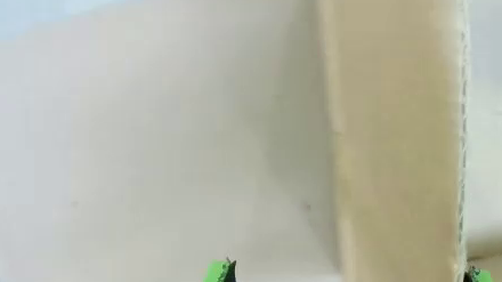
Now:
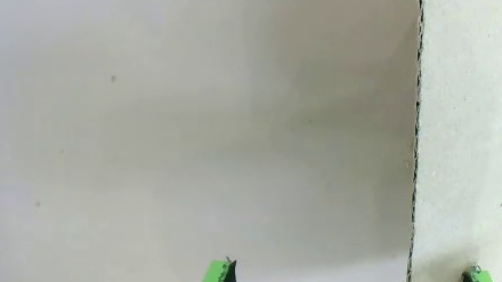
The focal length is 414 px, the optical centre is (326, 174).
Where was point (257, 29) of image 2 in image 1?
[148, 148]
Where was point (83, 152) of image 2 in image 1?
[70, 254]
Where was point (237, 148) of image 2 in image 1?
[165, 237]
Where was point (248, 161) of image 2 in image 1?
[176, 244]
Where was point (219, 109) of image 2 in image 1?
[143, 211]
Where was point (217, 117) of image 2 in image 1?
[144, 217]
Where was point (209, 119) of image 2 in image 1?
[139, 219]
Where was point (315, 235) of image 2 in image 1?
out of view
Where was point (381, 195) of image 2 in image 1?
[295, 253]
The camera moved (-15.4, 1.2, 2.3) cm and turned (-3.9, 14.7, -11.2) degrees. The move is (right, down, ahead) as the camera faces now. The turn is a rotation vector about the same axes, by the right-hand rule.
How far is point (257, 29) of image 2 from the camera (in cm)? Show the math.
Match in image 1: (148, 148)
Lens distortion: too large to triangulate
Depth by eye: about 22.2 cm
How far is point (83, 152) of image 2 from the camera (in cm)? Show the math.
Match in image 1: (70, 254)
Lens distortion: too large to triangulate
Depth by eye: about 21.9 cm
